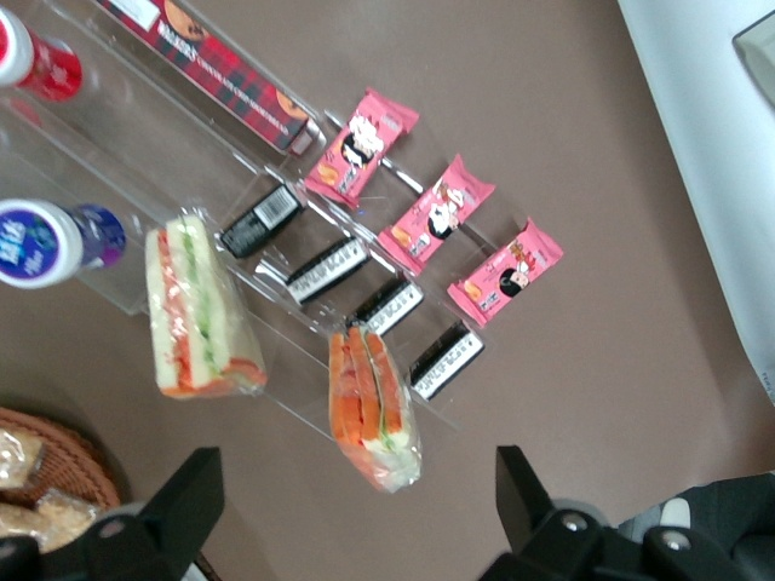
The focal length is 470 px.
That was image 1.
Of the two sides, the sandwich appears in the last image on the left.
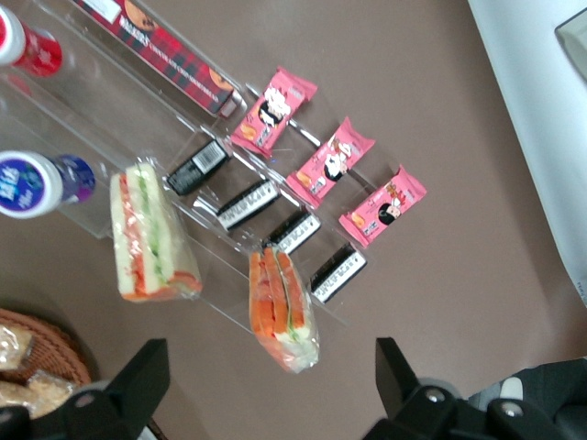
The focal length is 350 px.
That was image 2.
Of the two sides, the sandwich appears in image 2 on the left.
